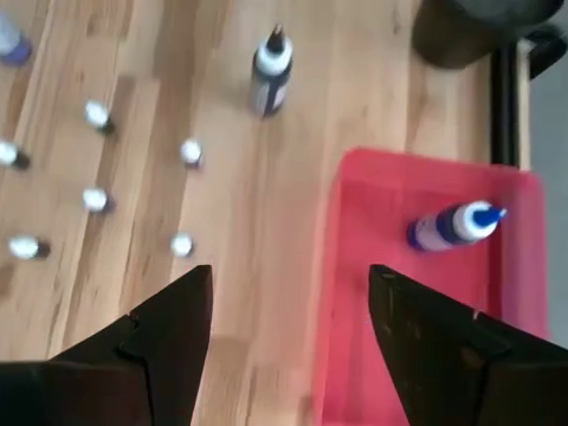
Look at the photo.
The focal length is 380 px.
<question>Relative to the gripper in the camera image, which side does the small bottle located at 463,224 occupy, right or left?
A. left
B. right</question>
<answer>B</answer>
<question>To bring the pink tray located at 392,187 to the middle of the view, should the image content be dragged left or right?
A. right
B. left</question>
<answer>B</answer>
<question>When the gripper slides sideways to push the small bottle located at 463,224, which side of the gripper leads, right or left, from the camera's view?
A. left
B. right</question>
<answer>B</answer>
